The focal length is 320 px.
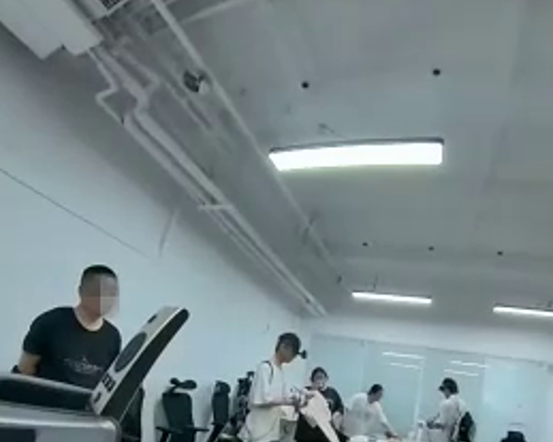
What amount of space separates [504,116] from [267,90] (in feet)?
6.71

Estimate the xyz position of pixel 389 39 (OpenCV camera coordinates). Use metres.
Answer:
(0.762, -1.362, 2.291)

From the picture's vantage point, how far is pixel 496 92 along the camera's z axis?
2.30 metres

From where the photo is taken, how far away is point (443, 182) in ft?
11.16

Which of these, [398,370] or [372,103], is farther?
[398,370]

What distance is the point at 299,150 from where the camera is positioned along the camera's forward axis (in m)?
2.34

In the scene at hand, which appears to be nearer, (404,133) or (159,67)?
(159,67)

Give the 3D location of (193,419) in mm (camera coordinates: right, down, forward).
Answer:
(-1041, 2204, 3223)

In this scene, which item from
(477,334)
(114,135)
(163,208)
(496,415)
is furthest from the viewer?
(477,334)

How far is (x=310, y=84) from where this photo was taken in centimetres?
287.1

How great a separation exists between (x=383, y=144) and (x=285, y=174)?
82.43 inches

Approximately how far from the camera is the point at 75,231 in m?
2.43

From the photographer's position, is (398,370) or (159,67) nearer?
(159,67)

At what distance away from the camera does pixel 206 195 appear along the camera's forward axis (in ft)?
10.46

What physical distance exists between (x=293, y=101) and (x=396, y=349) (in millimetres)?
4284

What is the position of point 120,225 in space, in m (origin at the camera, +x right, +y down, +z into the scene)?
(-1.353, -0.015, 2.808)

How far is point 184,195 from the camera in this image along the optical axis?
3.53m

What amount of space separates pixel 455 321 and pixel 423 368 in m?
1.04

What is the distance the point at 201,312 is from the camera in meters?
3.60

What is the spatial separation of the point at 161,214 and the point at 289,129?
1.51 m

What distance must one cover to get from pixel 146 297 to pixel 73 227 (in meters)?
0.94

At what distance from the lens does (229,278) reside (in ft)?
13.50

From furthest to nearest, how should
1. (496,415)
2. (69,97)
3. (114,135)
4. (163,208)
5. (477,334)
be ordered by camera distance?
(477,334) > (496,415) > (163,208) > (114,135) > (69,97)
